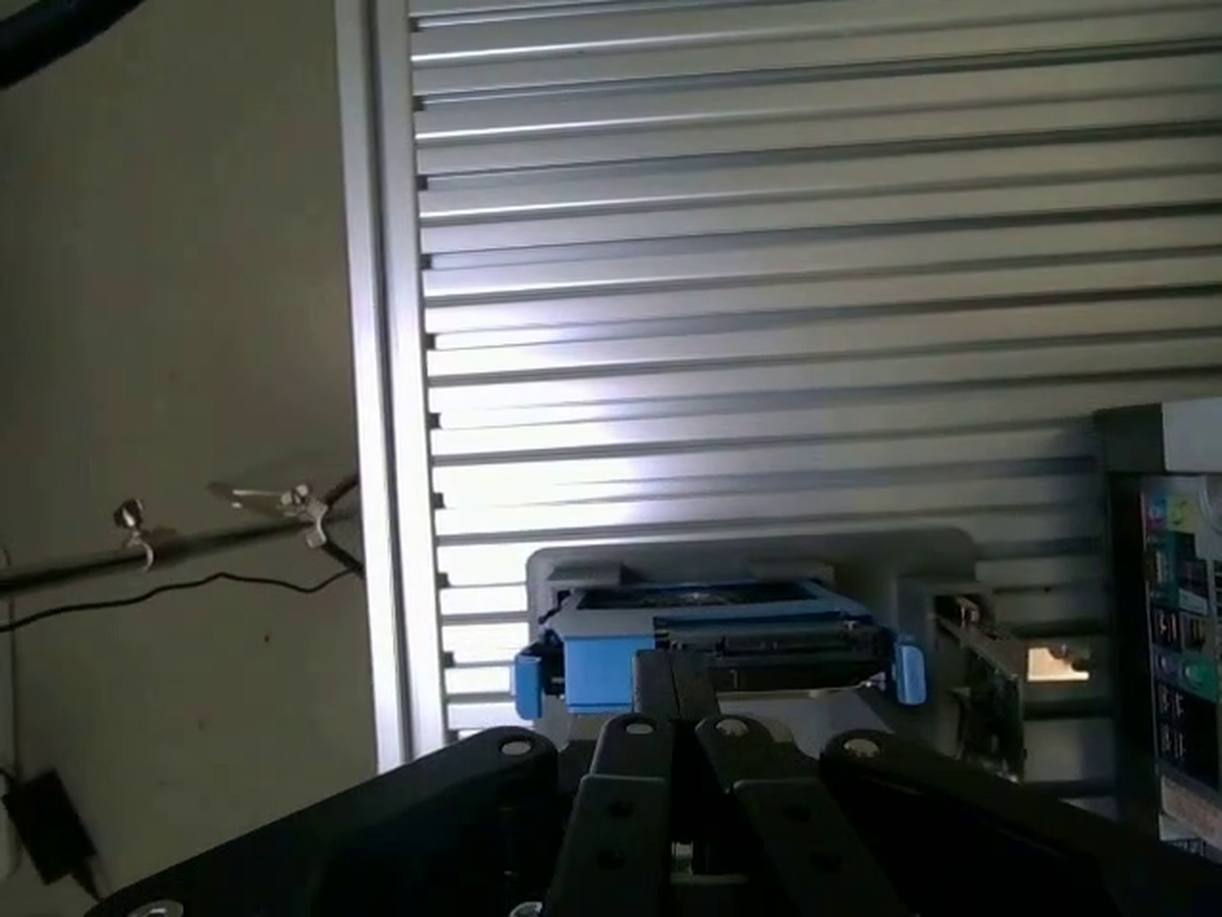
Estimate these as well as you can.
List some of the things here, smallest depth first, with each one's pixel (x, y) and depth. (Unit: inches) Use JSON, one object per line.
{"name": "metal clamp", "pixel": [300, 503], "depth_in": 33.7}
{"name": "black power adapter", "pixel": [48, 826], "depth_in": 50.4}

